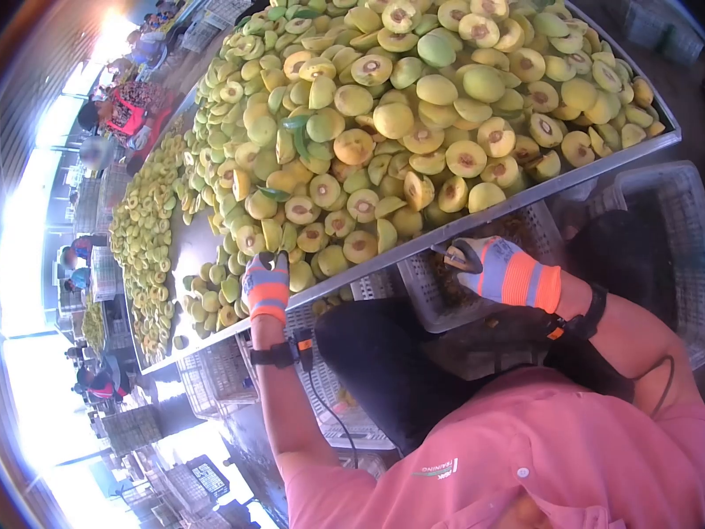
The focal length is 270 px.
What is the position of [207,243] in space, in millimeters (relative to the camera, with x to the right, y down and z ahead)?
(-464, -71, 780)

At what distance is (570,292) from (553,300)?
2.3 centimetres

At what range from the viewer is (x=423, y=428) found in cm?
39.1

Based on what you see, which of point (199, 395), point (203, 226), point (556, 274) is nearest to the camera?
point (556, 274)

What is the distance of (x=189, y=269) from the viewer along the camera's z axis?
0.826 metres

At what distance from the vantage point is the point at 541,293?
246 millimetres

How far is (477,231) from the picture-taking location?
734mm

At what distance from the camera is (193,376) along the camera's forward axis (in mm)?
1280

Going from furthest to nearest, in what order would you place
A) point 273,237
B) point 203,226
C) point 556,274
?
point 203,226
point 273,237
point 556,274

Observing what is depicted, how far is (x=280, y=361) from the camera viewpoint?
0.372 meters

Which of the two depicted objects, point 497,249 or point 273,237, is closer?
point 497,249

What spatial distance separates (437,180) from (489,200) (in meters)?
0.118

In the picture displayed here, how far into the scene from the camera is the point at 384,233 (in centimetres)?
43.1

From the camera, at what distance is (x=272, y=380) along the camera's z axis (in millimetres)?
356

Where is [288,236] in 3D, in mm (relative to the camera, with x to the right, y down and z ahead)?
(-124, -54, 511)

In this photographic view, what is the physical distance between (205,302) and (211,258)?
14.2 cm

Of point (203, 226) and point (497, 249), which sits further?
point (203, 226)

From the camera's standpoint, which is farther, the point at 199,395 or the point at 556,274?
the point at 199,395

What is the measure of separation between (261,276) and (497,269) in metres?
0.338

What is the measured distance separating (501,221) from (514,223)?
0.135 feet

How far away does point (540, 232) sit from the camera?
54.2 centimetres

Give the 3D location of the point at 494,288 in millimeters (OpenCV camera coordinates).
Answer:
(164, 26, 282)

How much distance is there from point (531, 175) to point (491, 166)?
7.1cm
